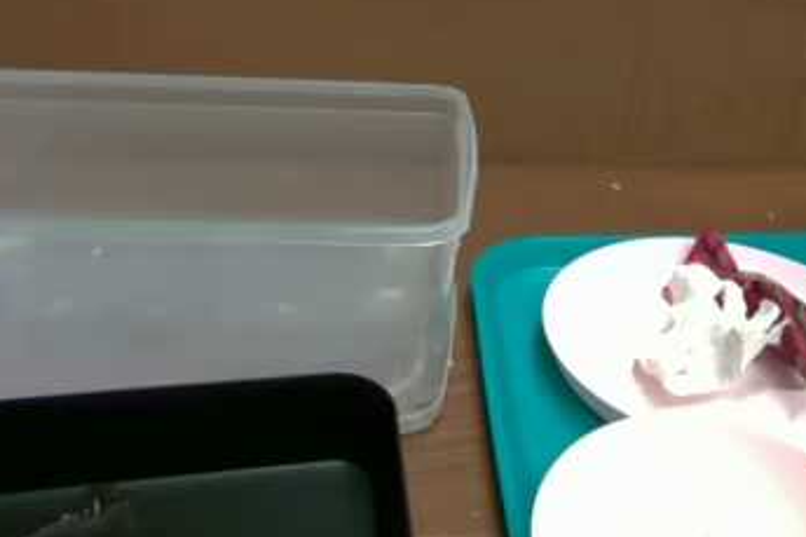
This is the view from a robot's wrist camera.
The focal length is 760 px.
Operator: The round white plate seen at [605, 310]: left or right of the hand?
Robot: Right.
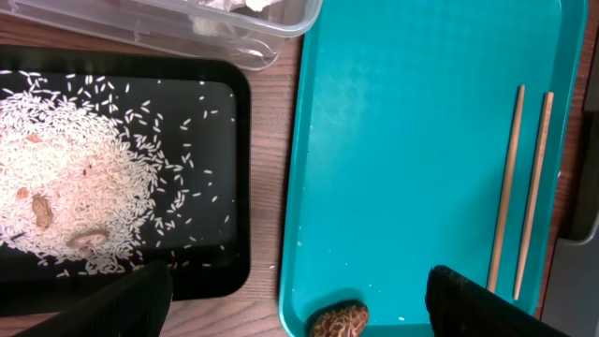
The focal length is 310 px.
Operator: The teal tray seen at [416, 65]: left or right of the hand?
Robot: Right.
